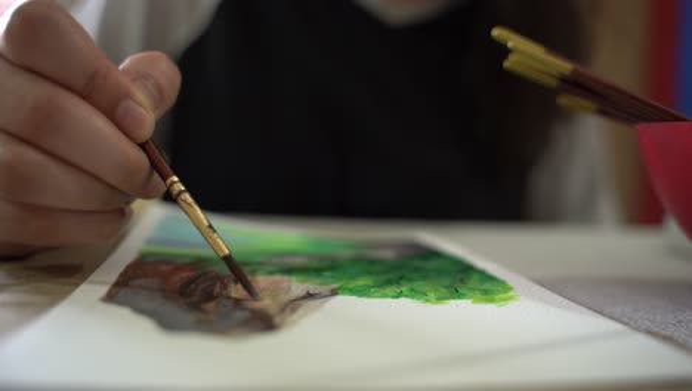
The range from the camera to the watercolor artwork near (284,277) is 35.3 cm.
From where the picture was taken, the gold metal ferrule near (195,215) is about 32.9 cm away.
From where the picture was taken, the second paintbrush near (197,216) is about 32.9 cm away.
The distance from the camera to pixel (688,168) is 36.5 cm.
In camera coordinates, pixel (0,258) has a depth of 36.8 cm.
